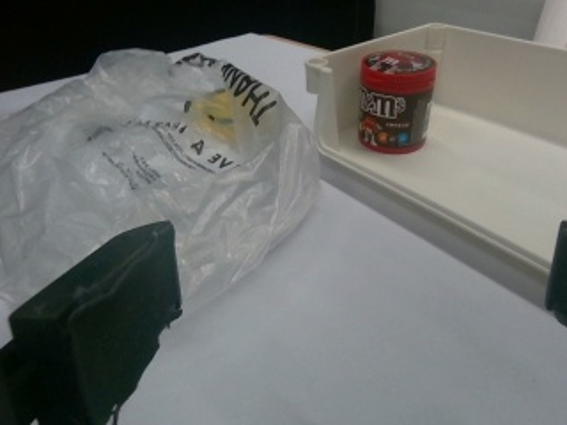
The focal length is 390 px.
The tub — real length? Use a full sentence.
=> The real-world length of the tub comes to approximately 8.8 cm.
With the gripper opened to 4 cm, will the tub fit between the fingers?
=> No
Who's closer to the camera, the tray or the bag? Use a full sentence.
=> Comparing the tray and the bag, the smaller distance from the camera belongs to the tray.
